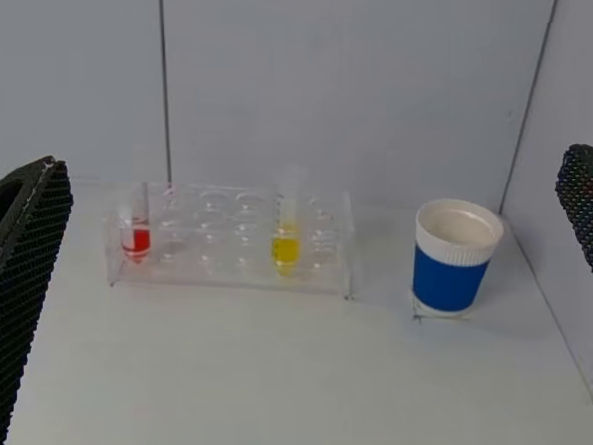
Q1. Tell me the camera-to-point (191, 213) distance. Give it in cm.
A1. 72.3 cm

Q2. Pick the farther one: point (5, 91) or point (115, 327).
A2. point (5, 91)

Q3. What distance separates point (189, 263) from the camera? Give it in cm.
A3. 65.0 cm

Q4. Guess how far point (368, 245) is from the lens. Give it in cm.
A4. 70.7 cm

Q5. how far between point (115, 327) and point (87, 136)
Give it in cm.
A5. 25.9 cm

